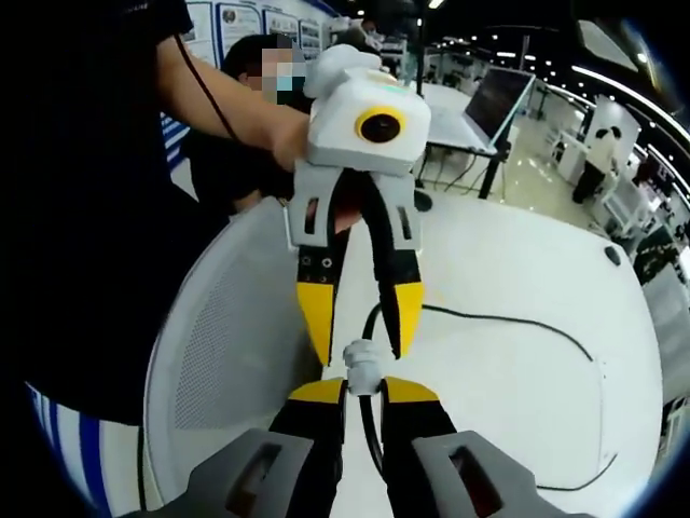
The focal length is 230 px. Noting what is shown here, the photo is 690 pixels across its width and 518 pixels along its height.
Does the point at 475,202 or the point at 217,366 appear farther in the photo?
the point at 475,202

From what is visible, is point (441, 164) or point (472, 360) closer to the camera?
point (472, 360)

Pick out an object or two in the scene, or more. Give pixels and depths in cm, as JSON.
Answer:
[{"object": "gland", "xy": [366, 364], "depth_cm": 11.4}]

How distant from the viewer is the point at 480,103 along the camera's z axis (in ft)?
1.569

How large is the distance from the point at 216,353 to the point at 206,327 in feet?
0.109

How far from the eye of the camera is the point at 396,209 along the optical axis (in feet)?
0.488

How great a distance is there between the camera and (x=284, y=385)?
0.282 m

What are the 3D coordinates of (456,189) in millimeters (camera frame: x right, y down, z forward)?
(907, -697, 1808)

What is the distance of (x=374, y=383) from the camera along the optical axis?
0.108m

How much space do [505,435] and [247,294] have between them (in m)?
0.423

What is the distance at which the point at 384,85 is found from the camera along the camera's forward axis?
0.089 meters

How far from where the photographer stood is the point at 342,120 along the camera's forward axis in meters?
0.099

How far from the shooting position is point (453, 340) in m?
0.316

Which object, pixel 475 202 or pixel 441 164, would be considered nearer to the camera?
pixel 475 202

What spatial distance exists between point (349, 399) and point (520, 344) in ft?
0.970

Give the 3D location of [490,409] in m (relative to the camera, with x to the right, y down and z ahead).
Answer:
(0.199, 0.208, 0.244)

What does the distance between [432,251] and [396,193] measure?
300mm

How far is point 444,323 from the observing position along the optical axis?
0.335m
